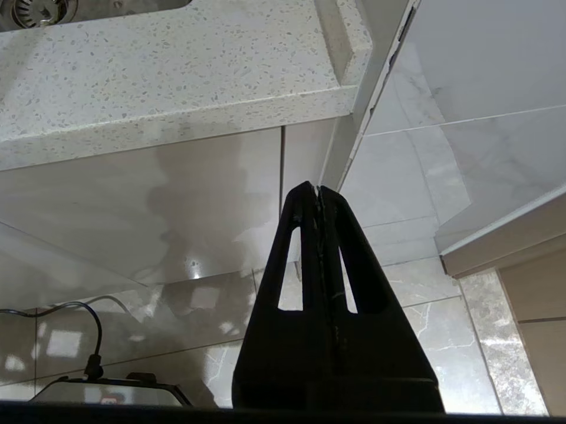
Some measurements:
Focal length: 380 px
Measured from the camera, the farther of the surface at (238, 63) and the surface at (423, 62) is the surface at (238, 63).
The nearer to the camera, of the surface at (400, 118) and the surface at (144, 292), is the surface at (400, 118).
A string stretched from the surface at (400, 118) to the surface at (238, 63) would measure 0.142 m.
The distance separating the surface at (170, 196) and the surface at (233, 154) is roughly 0.119 m.
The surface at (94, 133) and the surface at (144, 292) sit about 0.897 m from each other.
